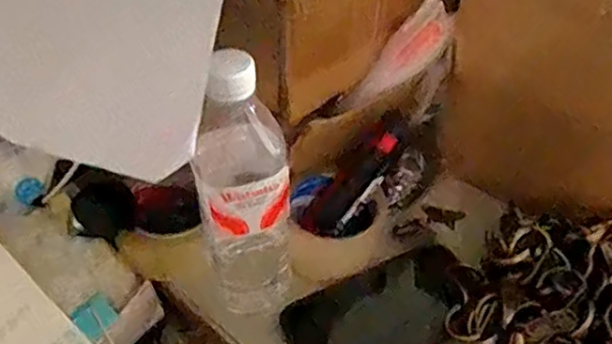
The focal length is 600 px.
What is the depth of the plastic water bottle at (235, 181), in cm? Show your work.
Edges: (241, 50), (239, 313)
True size ≈ 18.2 cm
Size in the image = √((241 − 239)² + (313 − 50)²) = 263 px
Depth = focal length × true size / size in the image = 600 × 18.2 / 263 = 41.5 cm
